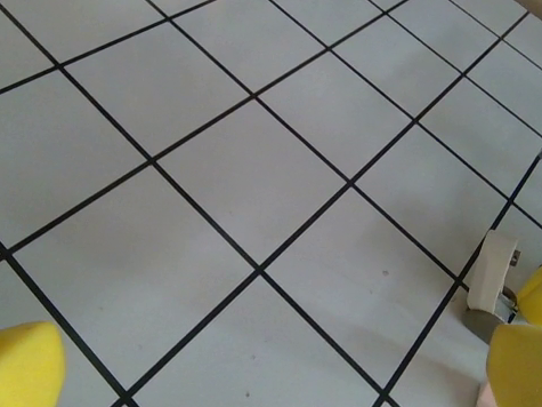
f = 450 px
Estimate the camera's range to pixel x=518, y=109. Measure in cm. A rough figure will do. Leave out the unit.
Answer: 43
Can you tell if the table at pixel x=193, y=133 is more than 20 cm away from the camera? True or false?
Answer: true
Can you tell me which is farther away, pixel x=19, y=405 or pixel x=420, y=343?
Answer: pixel x=420, y=343
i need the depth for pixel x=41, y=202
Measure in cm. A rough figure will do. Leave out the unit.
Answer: 26
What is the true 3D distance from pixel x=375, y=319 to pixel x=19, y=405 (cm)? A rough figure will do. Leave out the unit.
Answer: 23
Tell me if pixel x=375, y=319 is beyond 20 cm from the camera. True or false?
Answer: true
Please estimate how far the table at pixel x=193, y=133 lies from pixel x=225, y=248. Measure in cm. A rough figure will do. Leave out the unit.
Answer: 9
